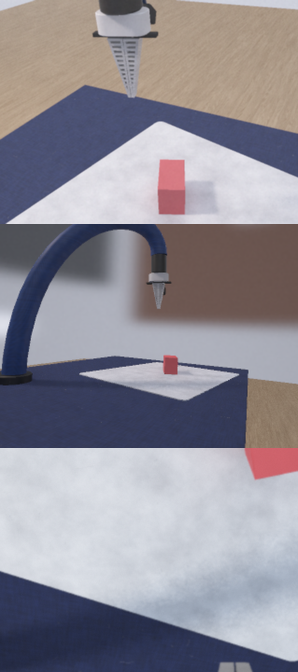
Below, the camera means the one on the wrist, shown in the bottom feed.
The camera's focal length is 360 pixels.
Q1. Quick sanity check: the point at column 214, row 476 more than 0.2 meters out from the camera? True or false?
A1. True

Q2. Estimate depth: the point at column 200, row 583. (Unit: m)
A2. 0.404 meters

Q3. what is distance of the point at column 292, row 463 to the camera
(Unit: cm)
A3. 25.2 centimeters

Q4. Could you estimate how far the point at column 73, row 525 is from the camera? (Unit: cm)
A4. 37.7 centimeters

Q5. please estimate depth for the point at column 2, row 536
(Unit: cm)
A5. 39.3 centimeters

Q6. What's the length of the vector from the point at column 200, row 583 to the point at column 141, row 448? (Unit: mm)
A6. 164 millimeters

